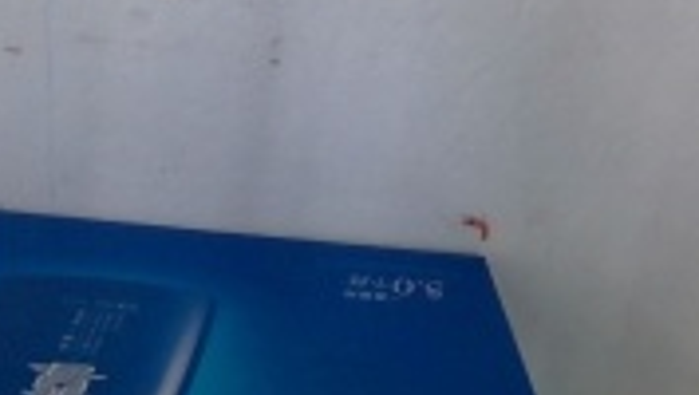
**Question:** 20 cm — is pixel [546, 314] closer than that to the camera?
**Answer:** nope

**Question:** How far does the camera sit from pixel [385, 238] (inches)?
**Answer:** 12.3

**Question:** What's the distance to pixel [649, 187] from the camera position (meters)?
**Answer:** 0.310

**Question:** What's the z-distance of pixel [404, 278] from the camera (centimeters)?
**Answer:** 29.2

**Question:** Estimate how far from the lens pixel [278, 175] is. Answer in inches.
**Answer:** 11.8

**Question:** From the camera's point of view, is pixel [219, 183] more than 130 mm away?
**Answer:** yep

